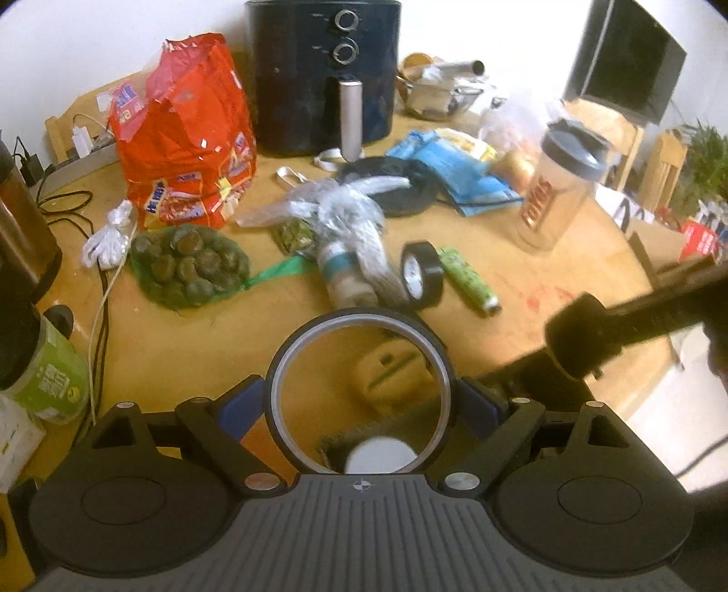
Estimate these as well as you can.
Input: Between the black air fryer @ column 321, row 73 and the orange snack bag @ column 186, row 132, what's closest to the camera?
A. the black air fryer B. the orange snack bag
Output: B
Input: I wonder if the spot at pixel column 551, row 232 is further away from the camera than the spot at pixel column 478, row 569.
A. Yes B. No
Output: A
Input: What's the depth to the spot at pixel column 395, row 83?
A. 12.6in B. 20.0in
Output: B
Input: The spot at pixel column 550, row 100 is further than the spot at pixel column 173, row 303 by how much?
A. 26.3in B. 13.4in C. 6.9in D. 51.5in
Output: C
Input: Estimate how far from the lens the spot at pixel column 528, row 503 is.
A. 2.0in B. 1.0in C. 1.4in
Output: A
Input: From this vantage point, how far off is the spot at pixel column 396, row 526?
A. 3.8in B. 14.3in C. 7.3in D. 1.9in
Output: D
